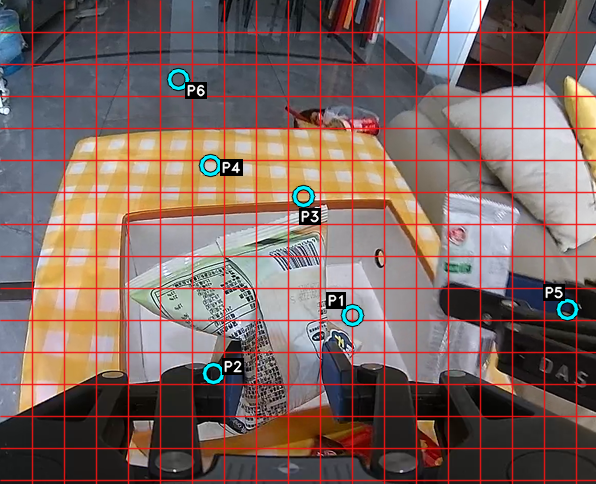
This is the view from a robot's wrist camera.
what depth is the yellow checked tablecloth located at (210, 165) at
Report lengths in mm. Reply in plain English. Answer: The distance from the camera to the yellow checked tablecloth located at (210, 165) is 595 mm.
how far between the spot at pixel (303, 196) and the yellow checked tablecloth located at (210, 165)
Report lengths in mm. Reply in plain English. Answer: As the crow flies, the spot at pixel (303, 196) to the yellow checked tablecloth located at (210, 165) is 159 mm.
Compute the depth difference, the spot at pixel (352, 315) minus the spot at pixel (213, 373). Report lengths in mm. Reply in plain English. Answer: The extra depth of the spot at pixel (352, 315) over the spot at pixel (213, 373) is 344 mm.
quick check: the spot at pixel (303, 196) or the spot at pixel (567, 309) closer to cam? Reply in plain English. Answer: Of the spot at pixel (303, 196) and the spot at pixel (567, 309), the lower depth value goes to the spot at pixel (567, 309).
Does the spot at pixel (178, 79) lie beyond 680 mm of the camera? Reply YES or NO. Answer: YES
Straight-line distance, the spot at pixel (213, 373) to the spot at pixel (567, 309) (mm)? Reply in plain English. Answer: A string stretched from the spot at pixel (213, 373) to the spot at pixel (567, 309) would measure 191 mm.
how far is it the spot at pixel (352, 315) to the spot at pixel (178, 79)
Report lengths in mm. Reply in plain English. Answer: In the real scene, the spot at pixel (352, 315) and the spot at pixel (178, 79) are separated by 1669 mm, point to point.
